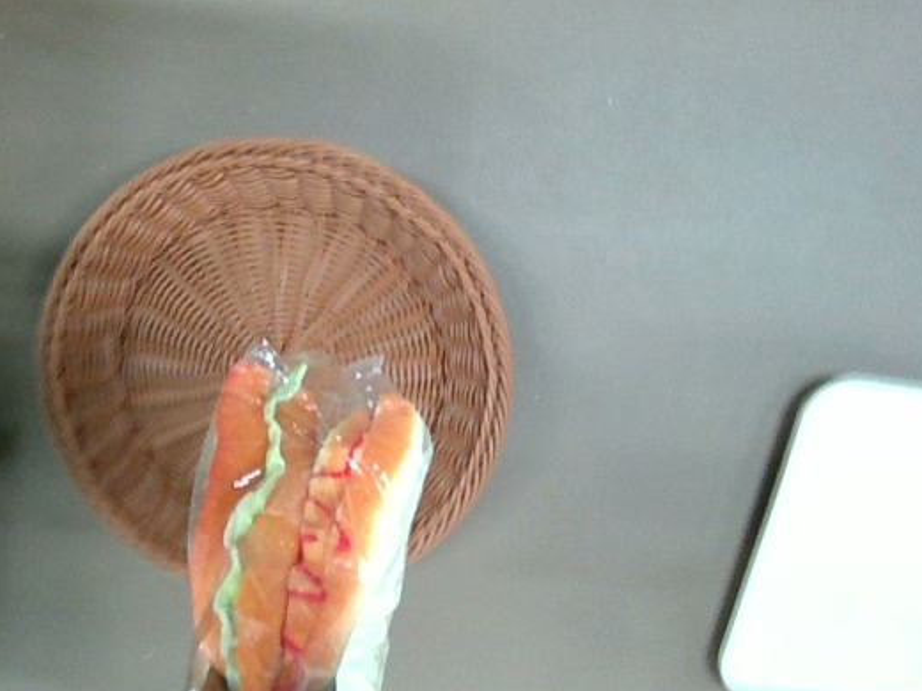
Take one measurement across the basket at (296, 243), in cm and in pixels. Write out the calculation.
Physical size ≈ 28.5 cm
Edge pixels: (40, 361), (508, 343)
Size in the image = √((508 − 40)² + (361 − 343)²) = 468 px
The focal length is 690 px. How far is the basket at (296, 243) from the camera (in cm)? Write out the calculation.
Depth = focal length × physical size / size in the image = 690 × 28.5 / 468 = 42.0 cm
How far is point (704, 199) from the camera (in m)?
0.449
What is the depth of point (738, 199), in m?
0.449
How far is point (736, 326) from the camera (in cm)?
47.3
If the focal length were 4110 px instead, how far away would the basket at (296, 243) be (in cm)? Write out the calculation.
Depth = focal length × physical size / size in the image = 4110 × 28.5 / 468 = 250.3 cm
